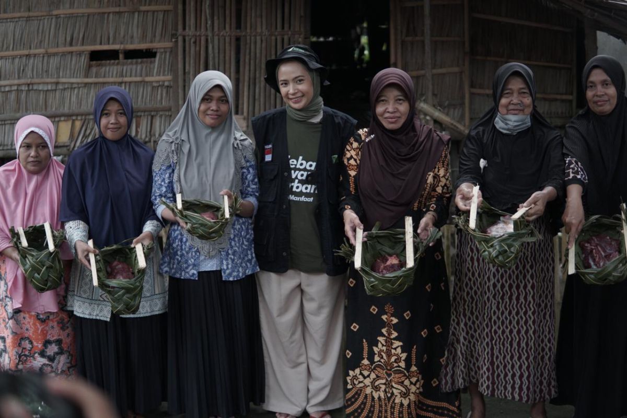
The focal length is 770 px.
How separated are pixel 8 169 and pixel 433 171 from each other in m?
2.49

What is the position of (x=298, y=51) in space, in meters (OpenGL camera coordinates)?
(-0.09, 0.92, -4.48)

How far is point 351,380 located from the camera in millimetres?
4363

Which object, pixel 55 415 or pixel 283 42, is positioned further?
pixel 283 42

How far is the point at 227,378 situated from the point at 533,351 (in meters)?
1.72

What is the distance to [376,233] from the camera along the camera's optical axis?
13.2 feet

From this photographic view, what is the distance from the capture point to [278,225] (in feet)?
14.9

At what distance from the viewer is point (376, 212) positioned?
14.0 feet

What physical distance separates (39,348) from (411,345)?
6.96 feet

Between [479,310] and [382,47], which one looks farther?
[382,47]

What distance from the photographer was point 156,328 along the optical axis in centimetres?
449

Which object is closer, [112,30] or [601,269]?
[601,269]

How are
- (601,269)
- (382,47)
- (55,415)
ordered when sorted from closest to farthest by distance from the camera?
(55,415) → (601,269) → (382,47)

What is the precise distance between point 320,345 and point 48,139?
203cm

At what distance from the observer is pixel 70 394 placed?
140 centimetres

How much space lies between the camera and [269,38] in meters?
7.98

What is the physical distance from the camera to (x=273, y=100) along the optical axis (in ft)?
26.2

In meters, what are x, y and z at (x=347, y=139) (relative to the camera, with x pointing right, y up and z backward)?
(0.20, 0.42, -4.60)

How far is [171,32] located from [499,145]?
4.75 meters

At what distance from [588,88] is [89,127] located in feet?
18.1

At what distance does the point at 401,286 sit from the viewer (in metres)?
3.83

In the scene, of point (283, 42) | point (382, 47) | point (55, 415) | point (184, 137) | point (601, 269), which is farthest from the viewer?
point (382, 47)

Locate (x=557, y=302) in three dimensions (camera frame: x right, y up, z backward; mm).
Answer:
(2089, -804, -6566)
